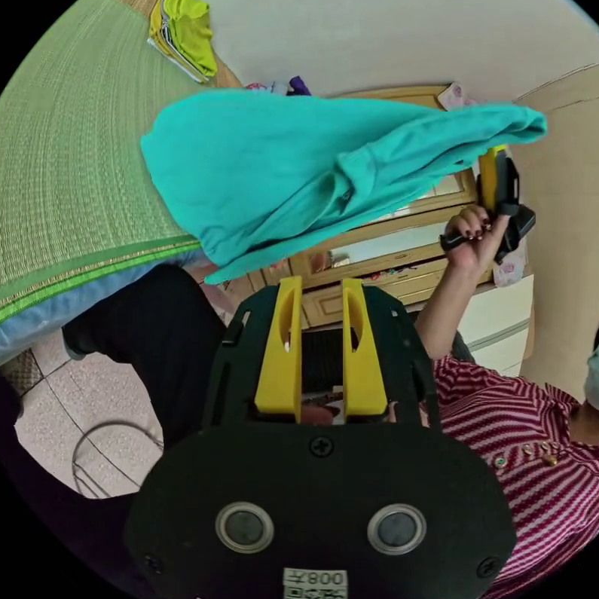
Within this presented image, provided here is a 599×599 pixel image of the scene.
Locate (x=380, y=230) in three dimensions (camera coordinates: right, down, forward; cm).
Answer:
(54.8, -46.8, 133.4)

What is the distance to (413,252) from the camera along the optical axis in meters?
1.283

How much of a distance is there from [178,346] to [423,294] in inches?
61.56

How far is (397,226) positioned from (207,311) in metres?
1.383

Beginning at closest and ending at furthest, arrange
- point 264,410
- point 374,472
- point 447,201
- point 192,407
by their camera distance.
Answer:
point 374,472, point 264,410, point 192,407, point 447,201

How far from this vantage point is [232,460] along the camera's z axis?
0.047m

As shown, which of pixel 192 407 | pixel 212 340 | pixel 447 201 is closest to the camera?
pixel 192 407

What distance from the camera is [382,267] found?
4.506 ft

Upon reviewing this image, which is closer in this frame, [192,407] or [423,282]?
[192,407]

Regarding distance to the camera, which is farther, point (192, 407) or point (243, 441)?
point (192, 407)

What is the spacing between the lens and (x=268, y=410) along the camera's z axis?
6.5 centimetres

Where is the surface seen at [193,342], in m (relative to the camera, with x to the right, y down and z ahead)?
(-0.142, 0.058, 0.264)

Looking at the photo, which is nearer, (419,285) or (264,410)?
(264,410)

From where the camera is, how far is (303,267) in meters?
1.511

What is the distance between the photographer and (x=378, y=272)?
139.6 centimetres

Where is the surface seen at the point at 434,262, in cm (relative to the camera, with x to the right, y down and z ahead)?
(94.3, -25.2, 128.1)

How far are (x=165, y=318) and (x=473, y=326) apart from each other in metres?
1.998

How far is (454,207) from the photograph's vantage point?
1179mm

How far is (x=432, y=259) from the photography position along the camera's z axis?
1277 mm

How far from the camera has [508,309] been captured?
1.255 meters

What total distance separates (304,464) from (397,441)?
2.5cm

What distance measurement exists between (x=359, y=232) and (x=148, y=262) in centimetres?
134.6
